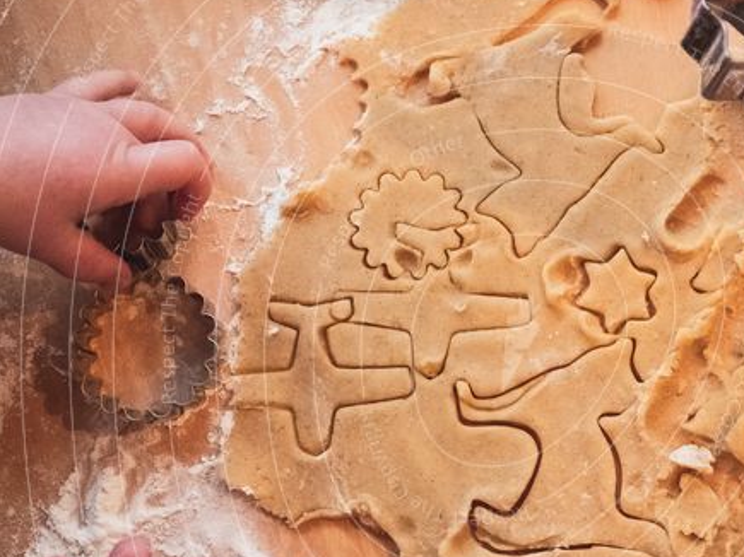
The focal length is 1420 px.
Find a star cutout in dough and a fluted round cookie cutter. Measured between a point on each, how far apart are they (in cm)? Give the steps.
Star cutout in dough: pixel (616, 291), depth ≈ 43.8 cm
Fluted round cookie cutter: pixel (165, 287), depth ≈ 44.2 cm
Gap across the image ≈ 14.0 cm
Depth gap = 44.2 - 43.8 = 0.4 cm
Total distance = sqrt(gap across the image^2 + depth gap^2) = sqrt(14.0^2 + 0.4^2) = 14.0 cm
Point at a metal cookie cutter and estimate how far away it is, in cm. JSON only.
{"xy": [147, 340], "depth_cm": 43.9}
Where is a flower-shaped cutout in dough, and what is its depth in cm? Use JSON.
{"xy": [407, 224], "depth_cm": 44.5}
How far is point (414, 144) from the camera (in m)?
0.451
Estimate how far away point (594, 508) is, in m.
0.426
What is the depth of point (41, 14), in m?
0.461
